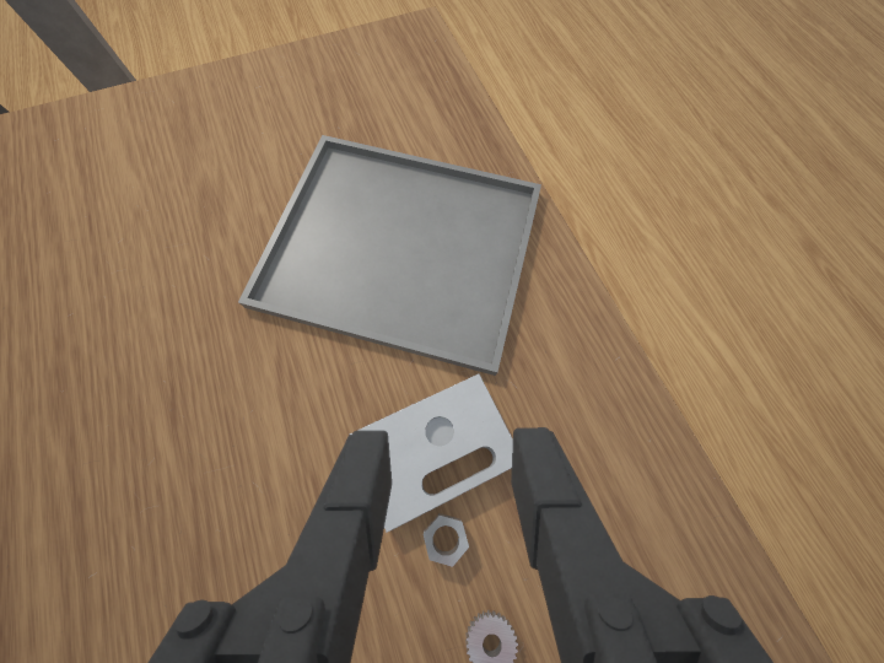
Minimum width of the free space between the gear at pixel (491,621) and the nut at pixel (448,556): 0.040 m
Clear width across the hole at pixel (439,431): 0.025 m
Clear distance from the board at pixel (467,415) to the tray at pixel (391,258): 0.007 m
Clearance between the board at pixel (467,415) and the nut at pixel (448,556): 0.007 m
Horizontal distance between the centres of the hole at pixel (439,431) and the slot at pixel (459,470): 0.035 m
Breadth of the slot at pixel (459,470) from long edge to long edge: 0.018 m
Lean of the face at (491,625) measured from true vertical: 90°
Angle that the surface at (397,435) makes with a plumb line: 90°
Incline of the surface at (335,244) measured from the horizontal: 0°
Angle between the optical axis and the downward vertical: 20°
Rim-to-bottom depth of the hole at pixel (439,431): 0.008 m
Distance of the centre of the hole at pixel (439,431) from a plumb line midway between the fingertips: 0.028 m
